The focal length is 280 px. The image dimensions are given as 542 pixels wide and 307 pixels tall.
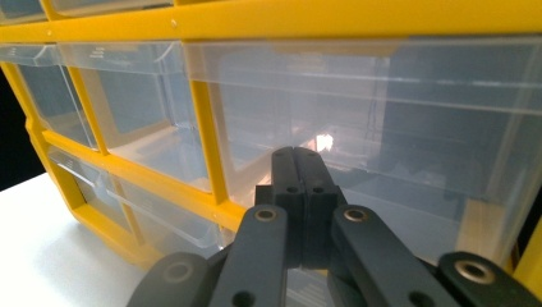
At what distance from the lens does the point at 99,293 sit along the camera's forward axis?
24.3 centimetres

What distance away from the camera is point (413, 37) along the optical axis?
0.224 feet

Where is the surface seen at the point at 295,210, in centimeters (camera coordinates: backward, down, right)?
(-8.5, 1.7, 0.8)

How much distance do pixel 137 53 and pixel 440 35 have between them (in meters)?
0.12

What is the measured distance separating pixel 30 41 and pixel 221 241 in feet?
0.65

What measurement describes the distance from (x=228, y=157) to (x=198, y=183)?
2.8 centimetres

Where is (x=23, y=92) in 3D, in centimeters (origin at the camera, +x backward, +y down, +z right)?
(-26.2, -5.9, -23.4)

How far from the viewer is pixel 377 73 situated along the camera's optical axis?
3.06 inches

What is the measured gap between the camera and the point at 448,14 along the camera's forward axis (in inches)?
2.41

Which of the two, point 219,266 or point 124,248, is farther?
point 124,248

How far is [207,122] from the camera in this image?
5.13 inches

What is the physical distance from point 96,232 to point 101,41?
22.3 cm

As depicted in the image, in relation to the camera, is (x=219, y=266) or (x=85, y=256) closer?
(x=219, y=266)

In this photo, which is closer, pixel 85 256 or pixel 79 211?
pixel 85 256

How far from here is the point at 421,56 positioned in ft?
0.23

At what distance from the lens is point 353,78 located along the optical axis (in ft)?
0.27

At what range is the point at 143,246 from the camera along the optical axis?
25.3 centimetres
